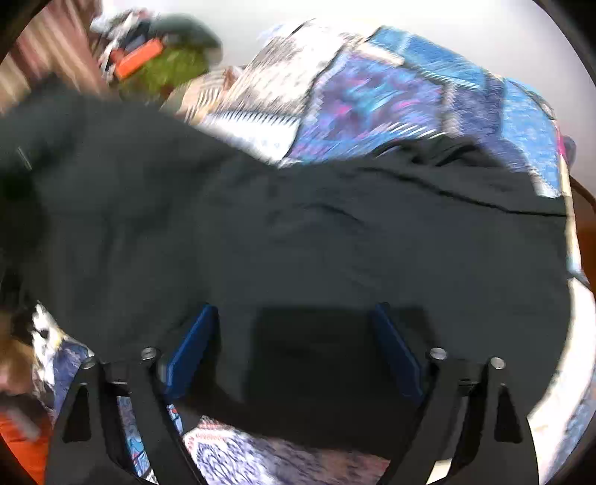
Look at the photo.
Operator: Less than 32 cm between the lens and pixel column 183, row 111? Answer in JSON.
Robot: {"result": false}
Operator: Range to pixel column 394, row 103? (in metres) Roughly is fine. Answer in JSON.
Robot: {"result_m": 0.21}
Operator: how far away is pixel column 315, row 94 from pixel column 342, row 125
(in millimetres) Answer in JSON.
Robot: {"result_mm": 71}
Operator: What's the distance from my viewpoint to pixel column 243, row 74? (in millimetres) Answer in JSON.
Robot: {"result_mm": 328}
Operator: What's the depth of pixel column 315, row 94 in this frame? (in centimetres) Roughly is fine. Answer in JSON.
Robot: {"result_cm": 28}
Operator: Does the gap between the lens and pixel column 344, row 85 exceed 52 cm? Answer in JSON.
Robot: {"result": false}
